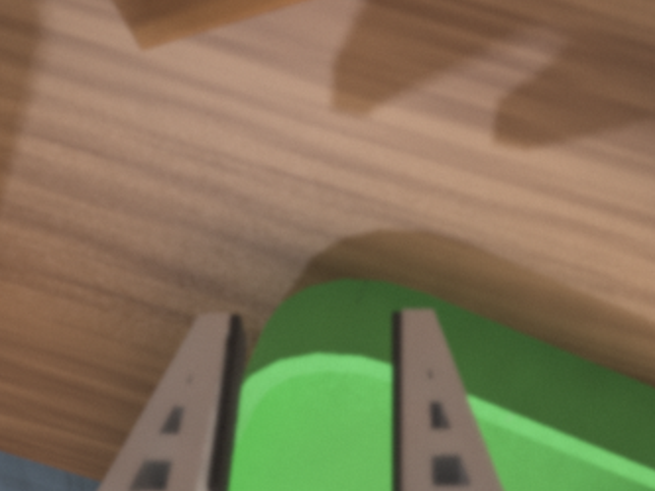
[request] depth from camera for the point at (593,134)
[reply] around 14.2 cm
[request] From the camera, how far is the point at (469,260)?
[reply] around 16.4 cm
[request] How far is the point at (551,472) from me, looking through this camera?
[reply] around 18.8 cm
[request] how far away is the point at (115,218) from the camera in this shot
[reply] around 17.8 cm
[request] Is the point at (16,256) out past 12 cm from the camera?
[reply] yes
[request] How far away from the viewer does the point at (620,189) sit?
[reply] around 14.7 cm
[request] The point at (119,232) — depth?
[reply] around 18.0 cm
